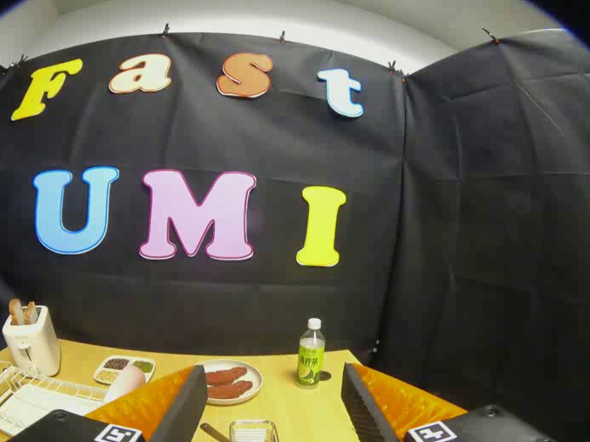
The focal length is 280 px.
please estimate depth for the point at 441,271 84.3cm
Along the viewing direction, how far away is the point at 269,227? 84.4cm
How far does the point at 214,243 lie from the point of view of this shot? 78.2cm
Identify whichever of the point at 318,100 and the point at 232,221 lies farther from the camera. The point at 318,100
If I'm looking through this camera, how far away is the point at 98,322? 63.6cm
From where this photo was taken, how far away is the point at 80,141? 65.4cm
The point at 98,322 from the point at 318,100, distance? 113.4cm
